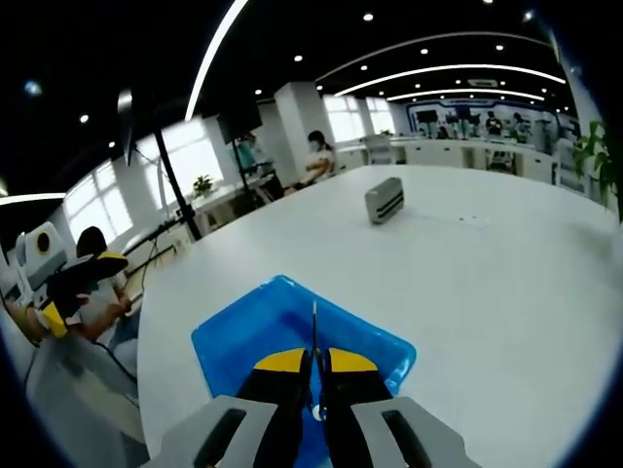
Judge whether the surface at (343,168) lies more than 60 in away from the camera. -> yes
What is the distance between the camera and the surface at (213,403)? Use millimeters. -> 48 mm
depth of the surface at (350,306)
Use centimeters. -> 22.9 cm
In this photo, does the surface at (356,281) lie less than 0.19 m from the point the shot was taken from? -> no
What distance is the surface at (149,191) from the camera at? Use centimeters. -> 303.5 cm
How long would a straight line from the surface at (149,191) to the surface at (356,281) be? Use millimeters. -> 4531 mm
